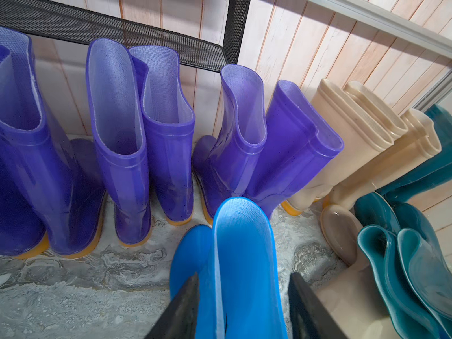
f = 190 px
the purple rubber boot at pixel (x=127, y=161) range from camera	15.3 cm
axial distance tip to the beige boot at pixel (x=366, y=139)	22.5 cm
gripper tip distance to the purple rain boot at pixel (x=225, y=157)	17.2 cm
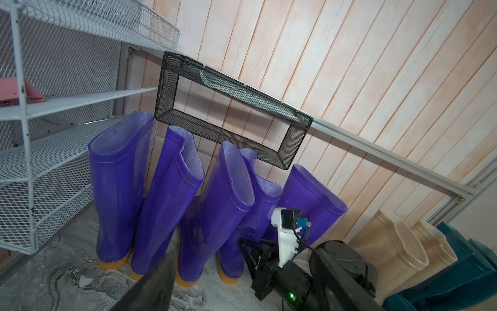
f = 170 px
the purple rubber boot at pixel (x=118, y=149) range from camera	22.9 cm
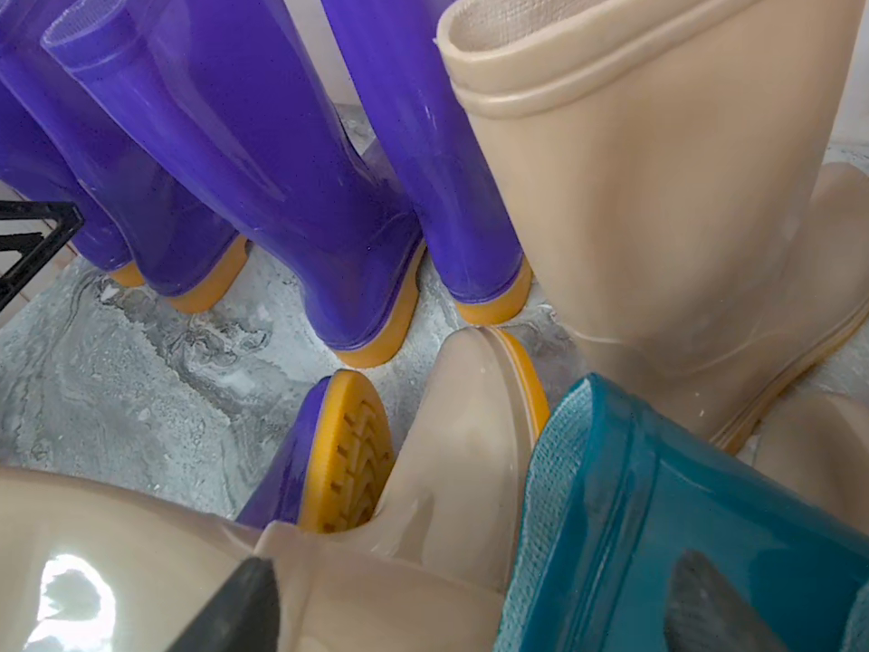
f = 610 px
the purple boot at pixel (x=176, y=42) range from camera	30.6 cm
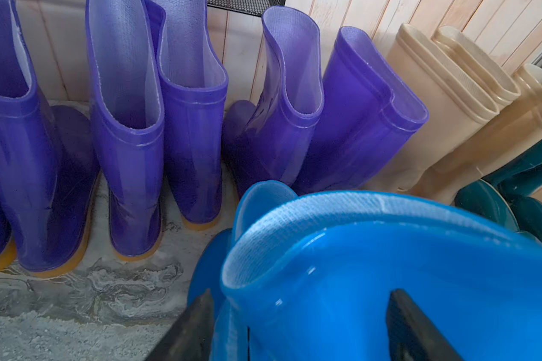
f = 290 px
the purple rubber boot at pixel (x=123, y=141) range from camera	18.0 cm
